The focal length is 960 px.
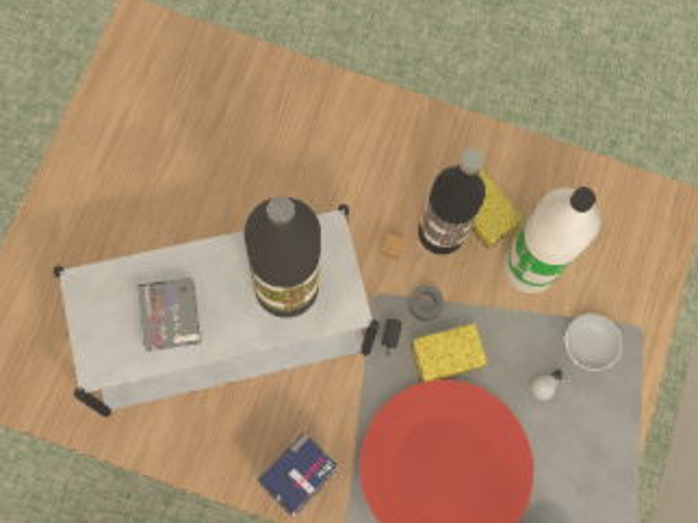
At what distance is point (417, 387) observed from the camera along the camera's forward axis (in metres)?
1.441

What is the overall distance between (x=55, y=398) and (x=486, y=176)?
2.457ft

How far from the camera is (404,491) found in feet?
4.635

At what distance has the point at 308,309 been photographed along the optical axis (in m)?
1.310

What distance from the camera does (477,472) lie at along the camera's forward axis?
142.6 cm

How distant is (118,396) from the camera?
4.701 feet

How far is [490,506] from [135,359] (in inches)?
22.08

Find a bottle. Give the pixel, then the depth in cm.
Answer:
(285,254), 106.6 cm

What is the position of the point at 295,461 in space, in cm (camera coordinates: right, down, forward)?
(-7.0, 26.3, 125.9)

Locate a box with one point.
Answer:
(298, 474)

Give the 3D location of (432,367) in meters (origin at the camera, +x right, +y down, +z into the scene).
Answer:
(0.125, 0.159, 1.431)

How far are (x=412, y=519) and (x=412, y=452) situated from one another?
0.098 m

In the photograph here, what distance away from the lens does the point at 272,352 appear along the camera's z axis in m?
1.462

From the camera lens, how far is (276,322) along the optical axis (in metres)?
1.302

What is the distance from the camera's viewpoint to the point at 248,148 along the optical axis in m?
1.567

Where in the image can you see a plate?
[447, 469]
